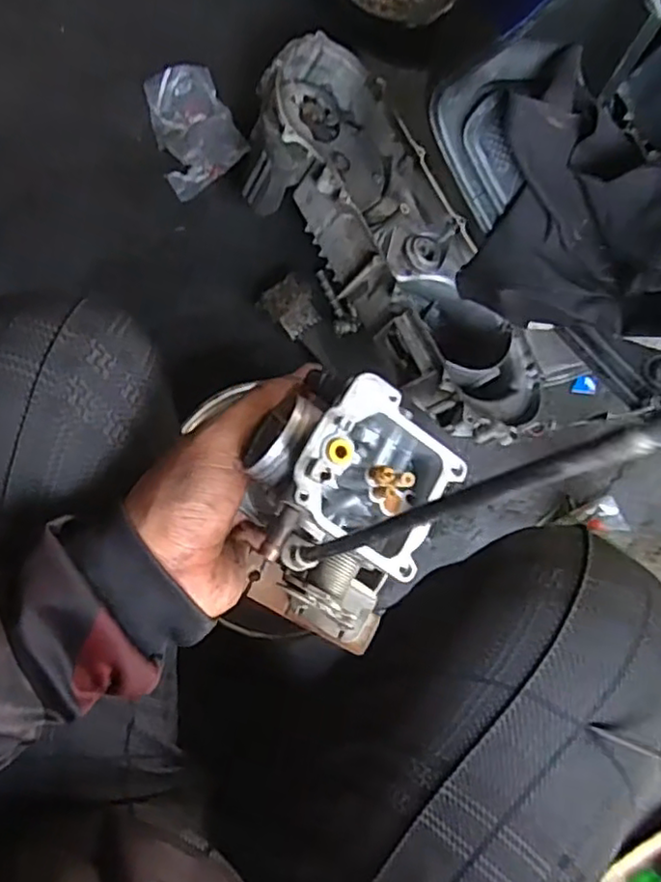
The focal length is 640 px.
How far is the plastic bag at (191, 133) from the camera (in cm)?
76.6
